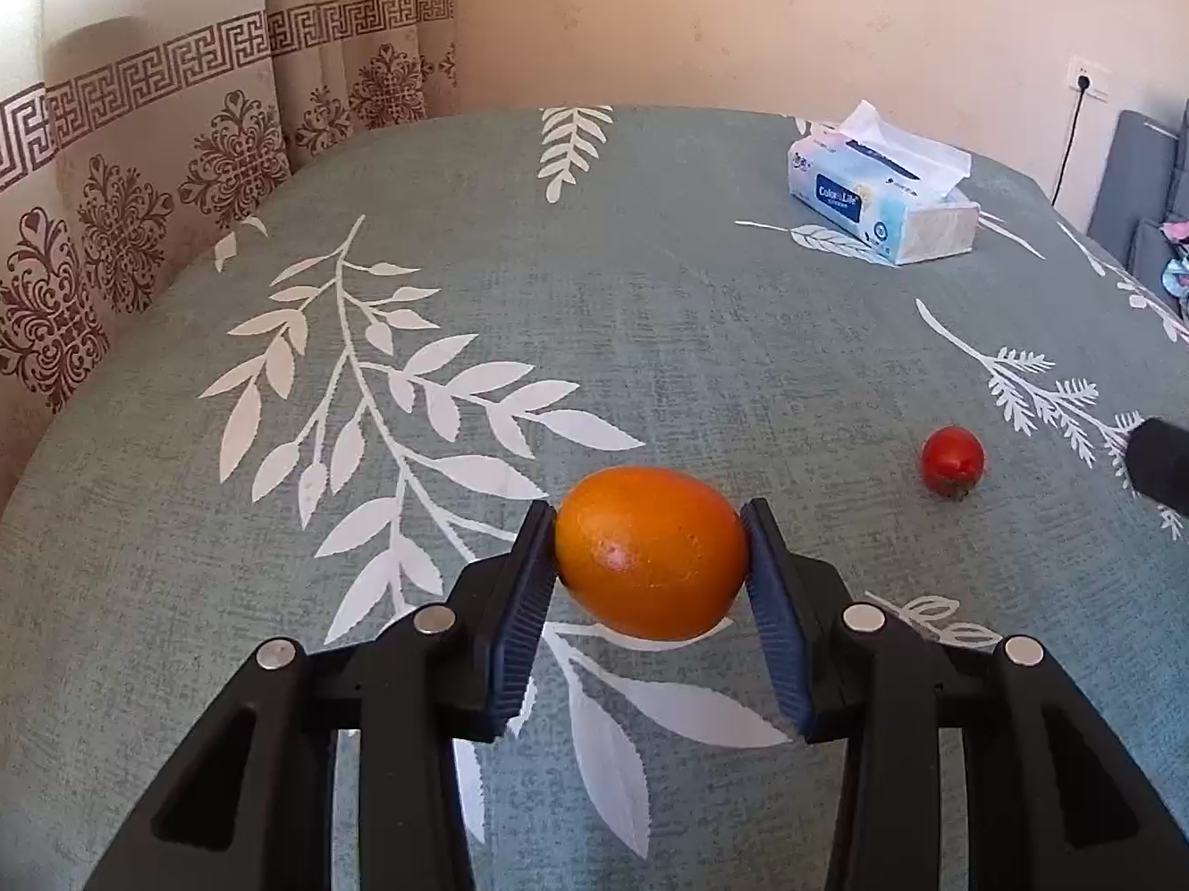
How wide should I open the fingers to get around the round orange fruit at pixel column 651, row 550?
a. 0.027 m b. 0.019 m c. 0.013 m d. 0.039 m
d.

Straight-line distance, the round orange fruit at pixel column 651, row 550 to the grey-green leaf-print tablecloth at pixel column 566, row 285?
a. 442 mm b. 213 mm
b.

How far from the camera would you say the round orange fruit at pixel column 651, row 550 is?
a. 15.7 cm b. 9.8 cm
b.

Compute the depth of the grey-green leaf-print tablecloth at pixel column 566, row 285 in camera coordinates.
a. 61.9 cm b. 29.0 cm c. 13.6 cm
b.

